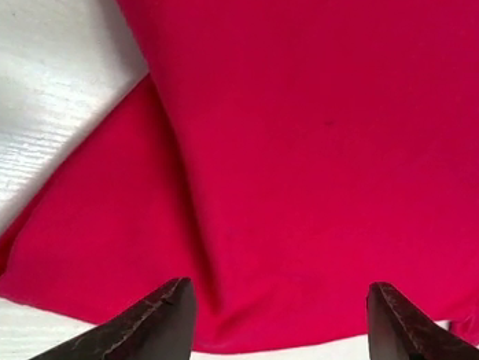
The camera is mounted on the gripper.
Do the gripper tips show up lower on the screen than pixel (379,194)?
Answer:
yes
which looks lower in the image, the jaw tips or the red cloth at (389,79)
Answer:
the jaw tips
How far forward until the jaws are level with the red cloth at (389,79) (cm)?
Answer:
around 14.3 centimeters
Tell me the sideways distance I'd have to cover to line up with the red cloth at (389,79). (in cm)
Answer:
4.8 centimeters right
